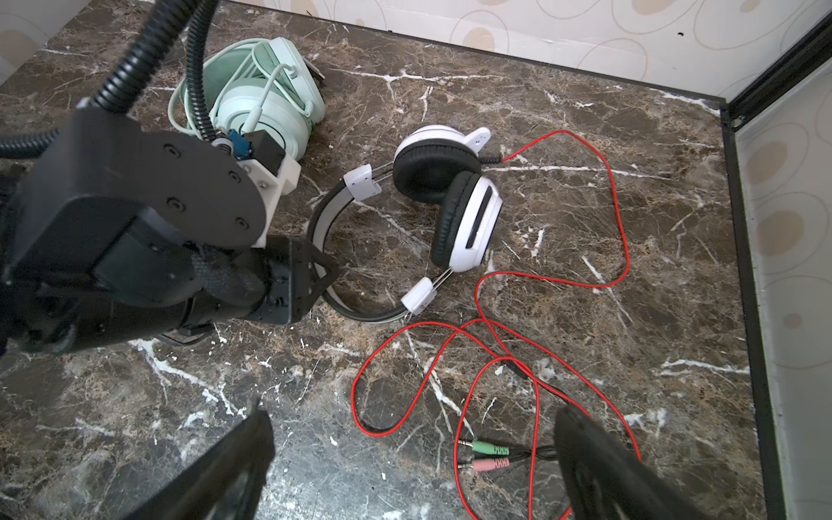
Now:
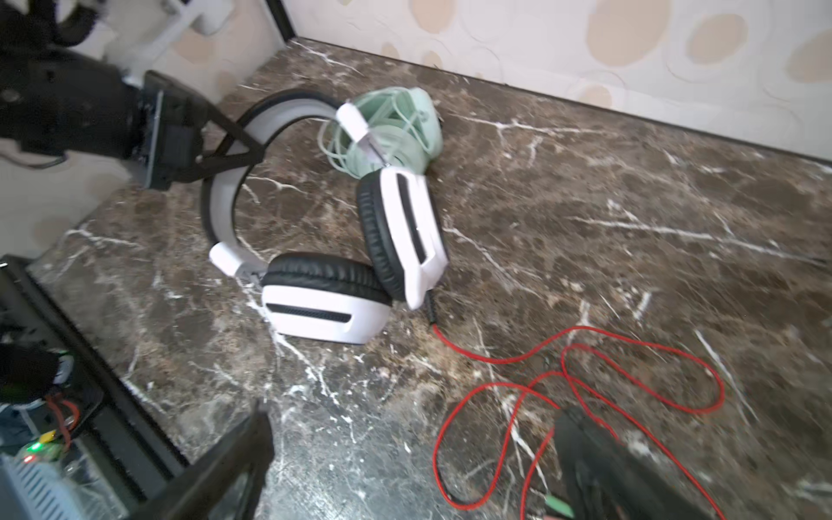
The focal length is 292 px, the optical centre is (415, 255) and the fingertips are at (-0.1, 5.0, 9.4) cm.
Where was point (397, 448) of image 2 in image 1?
[322, 445]
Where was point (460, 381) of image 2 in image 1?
[380, 358]
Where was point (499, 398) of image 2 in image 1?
[420, 363]
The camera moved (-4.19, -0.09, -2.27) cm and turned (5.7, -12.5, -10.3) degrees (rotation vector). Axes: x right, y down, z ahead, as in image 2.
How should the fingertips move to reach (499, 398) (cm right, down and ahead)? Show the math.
Same point in image 1: (420, 363)
Lens distortion: small
With the camera's turn undone = (420, 363) rotated by (-5.7, 12.5, 10.3) degrees = (463, 405)
Parallax in x = 463 - 499 = -36 px
Pixels from centre = 463 - 415 = 48 px
Depth = (focal length × move right - pixels from centre × move ahead) / parallax = (292 × (-4.19) - 48 × (-2.27)) / (-36) = (-1223.48 - (-108.96)) / (-36) = -1114.52 / (-36) = 31.0 cm
Right of the camera ≈ 9.0 cm
Down from the camera ≈ 14.2 cm
From the fingertips = (right, down, depth) - fingertips = (9.0, 14.2, 31.0) - (-0.1, 5.0, 9.4) = (9.1, 9.2, 21.6) cm
Would the fingertips close on that exact spot? no
